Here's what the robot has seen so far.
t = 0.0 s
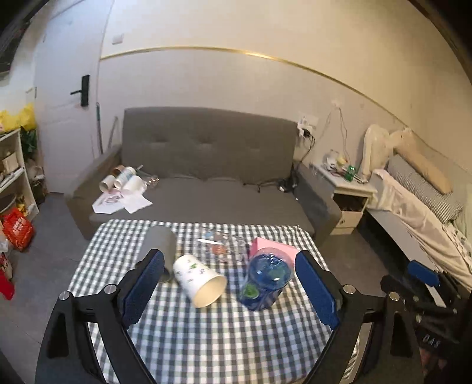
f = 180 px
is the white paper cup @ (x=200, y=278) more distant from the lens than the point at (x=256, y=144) no
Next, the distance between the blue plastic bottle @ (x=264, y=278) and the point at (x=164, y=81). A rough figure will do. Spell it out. one hundred twenty-three centimetres
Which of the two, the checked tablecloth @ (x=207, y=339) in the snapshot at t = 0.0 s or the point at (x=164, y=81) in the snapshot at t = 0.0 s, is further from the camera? the point at (x=164, y=81) in the snapshot at t = 0.0 s
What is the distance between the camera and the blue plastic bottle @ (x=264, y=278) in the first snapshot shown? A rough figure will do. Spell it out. twenty-four centimetres
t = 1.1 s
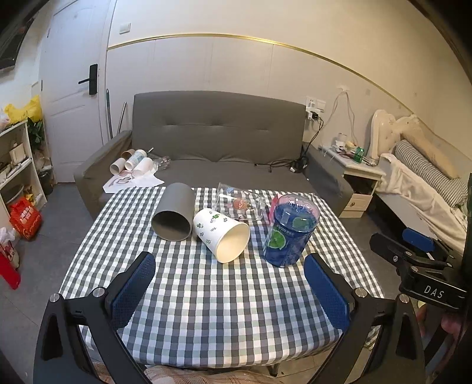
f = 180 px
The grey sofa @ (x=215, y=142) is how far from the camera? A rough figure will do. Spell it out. one hundred ten centimetres
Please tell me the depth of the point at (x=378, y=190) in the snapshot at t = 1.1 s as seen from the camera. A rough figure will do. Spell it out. one hundred thirteen centimetres
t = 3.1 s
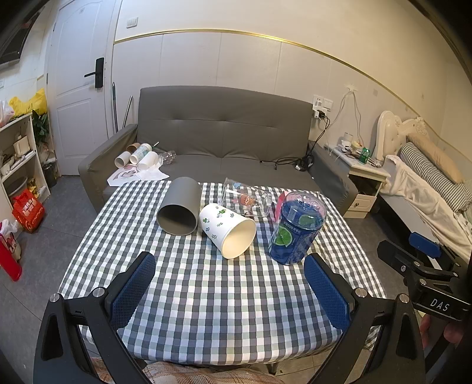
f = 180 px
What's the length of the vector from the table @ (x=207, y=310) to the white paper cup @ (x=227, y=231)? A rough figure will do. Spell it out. twelve centimetres
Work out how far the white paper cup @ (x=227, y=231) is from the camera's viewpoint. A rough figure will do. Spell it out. twenty-five centimetres
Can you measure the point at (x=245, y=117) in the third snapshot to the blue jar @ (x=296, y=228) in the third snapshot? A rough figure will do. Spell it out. ninety-nine centimetres
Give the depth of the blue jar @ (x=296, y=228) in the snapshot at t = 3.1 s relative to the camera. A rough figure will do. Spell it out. twenty-four centimetres
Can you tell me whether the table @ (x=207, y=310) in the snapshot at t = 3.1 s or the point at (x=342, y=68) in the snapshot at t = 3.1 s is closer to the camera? the table @ (x=207, y=310) in the snapshot at t = 3.1 s
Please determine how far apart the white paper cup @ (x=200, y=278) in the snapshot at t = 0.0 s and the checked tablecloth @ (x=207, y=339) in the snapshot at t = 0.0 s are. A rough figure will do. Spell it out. eleven centimetres
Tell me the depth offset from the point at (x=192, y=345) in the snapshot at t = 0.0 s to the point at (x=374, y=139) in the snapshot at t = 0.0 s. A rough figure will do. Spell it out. ninety centimetres
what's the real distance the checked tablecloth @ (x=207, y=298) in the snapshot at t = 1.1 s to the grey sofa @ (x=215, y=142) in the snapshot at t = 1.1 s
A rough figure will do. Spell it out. one hundred one centimetres
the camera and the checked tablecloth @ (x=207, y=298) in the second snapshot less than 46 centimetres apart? yes
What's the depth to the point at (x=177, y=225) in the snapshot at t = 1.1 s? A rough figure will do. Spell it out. thirty-four centimetres
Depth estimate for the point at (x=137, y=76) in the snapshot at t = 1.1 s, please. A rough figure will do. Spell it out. ninety-one centimetres
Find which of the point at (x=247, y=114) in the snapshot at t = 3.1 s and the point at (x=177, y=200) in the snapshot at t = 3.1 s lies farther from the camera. the point at (x=247, y=114) in the snapshot at t = 3.1 s
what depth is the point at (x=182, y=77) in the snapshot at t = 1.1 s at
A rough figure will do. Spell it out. ninety-seven centimetres
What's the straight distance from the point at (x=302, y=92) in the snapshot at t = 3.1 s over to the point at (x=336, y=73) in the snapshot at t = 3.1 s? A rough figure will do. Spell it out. thirty-five centimetres
